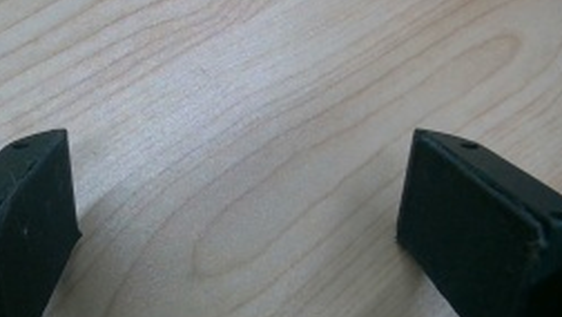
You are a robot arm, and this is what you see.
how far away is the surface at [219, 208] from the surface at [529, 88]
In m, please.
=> 0.085 meters
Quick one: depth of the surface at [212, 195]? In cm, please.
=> 10.6 centimeters
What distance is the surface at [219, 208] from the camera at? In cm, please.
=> 10.5 centimeters
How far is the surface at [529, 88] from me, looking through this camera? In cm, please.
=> 13.3 centimeters
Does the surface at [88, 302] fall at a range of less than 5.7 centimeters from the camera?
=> no
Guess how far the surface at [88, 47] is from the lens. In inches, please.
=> 4.7 inches
